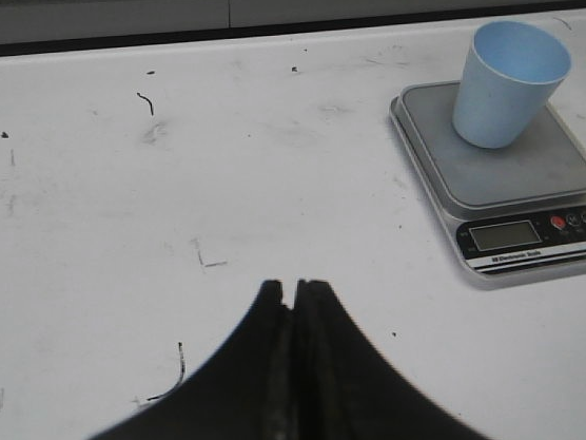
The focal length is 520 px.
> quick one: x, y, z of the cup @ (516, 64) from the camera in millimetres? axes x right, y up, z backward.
(176, 110, -424)
